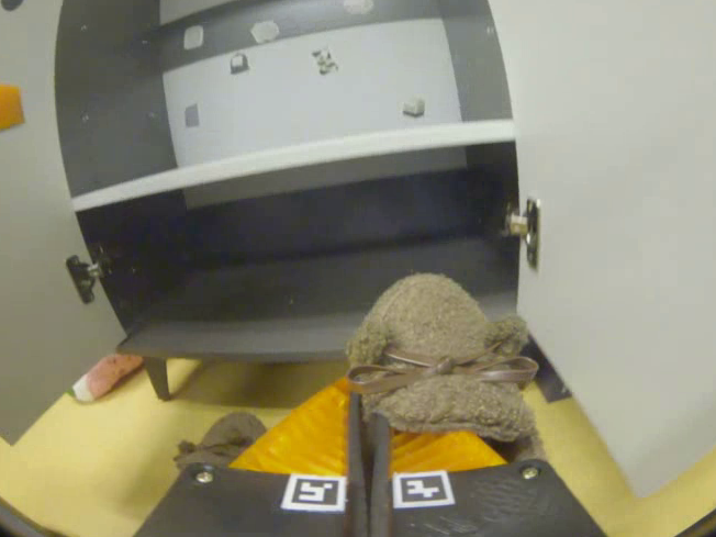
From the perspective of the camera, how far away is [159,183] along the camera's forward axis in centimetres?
28.3

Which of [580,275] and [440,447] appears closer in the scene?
[440,447]

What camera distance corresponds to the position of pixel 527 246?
0.260m

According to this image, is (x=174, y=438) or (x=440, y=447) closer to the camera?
(x=440, y=447)

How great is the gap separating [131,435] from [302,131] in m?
0.566

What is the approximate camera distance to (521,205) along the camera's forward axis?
26.6cm

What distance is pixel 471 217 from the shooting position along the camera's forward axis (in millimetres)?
528

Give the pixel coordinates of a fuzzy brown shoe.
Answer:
(438, 325)

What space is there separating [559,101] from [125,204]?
48.7 cm

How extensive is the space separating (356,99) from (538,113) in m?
0.362

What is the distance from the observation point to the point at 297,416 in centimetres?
10.8

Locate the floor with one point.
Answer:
[97,478]

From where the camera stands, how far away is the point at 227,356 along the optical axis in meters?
0.323

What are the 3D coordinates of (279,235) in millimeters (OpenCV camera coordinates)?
(-128, -59, 561)

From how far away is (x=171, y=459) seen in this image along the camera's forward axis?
30.7cm

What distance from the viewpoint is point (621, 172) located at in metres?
0.127

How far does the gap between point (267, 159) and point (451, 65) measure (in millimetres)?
382

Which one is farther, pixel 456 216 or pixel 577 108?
pixel 456 216

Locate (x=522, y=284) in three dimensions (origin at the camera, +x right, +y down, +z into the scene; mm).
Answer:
(146, 19, 290)
